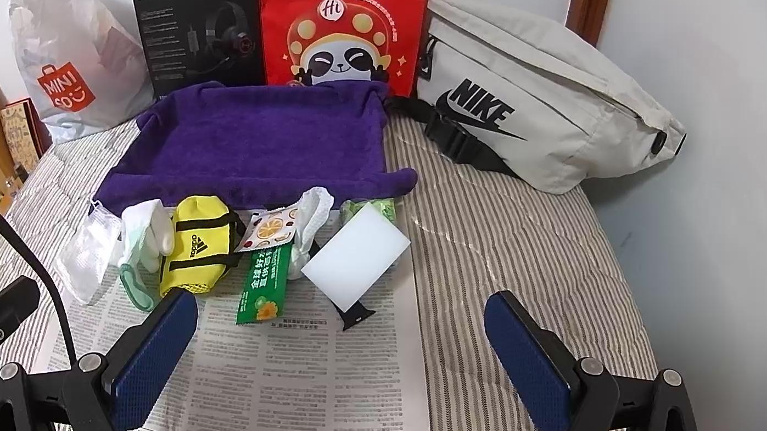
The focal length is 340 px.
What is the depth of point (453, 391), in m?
0.230
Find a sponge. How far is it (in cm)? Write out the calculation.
Location: (359, 258)
Endpoints: (322, 292), (390, 222)
Size in pixels = √((390 − 322)² + (292 − 222)²) = 98 px
True size ≈ 8.1 cm
Depth = focal length × true size / size in pixels = 340 × 8.1 / 98 = 28.1 cm
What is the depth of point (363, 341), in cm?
26.4
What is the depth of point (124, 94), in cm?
46.8
